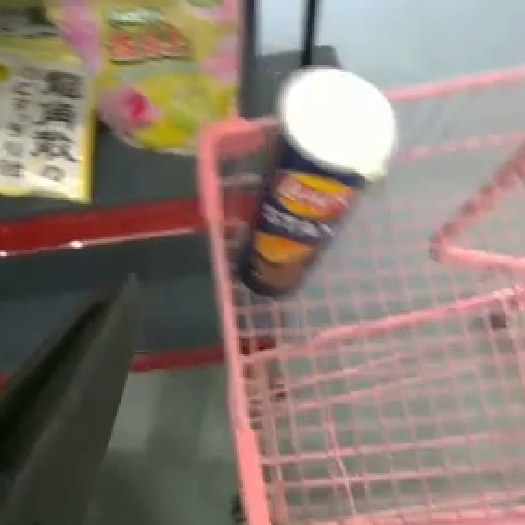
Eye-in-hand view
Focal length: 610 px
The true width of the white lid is 6.9 cm.
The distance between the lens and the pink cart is 110.3 cm.
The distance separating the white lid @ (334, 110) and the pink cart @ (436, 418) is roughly 83.3 cm.
